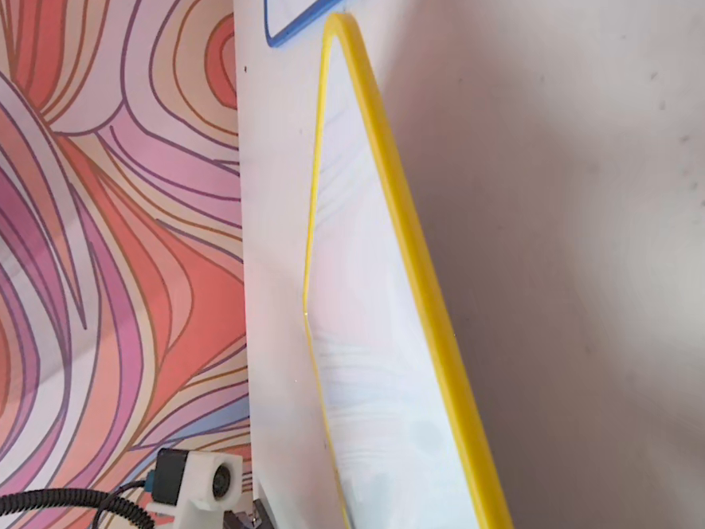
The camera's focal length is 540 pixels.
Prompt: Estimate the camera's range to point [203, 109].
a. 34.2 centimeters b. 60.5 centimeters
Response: b. 60.5 centimeters

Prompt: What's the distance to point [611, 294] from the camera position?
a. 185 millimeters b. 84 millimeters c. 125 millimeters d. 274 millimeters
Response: c. 125 millimeters

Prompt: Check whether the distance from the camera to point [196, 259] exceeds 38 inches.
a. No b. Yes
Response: a. No

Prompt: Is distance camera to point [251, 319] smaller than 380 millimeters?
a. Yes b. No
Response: b. No

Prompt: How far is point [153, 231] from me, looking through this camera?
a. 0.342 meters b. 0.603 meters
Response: b. 0.603 meters

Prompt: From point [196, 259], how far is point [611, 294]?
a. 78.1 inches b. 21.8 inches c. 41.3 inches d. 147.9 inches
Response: b. 21.8 inches

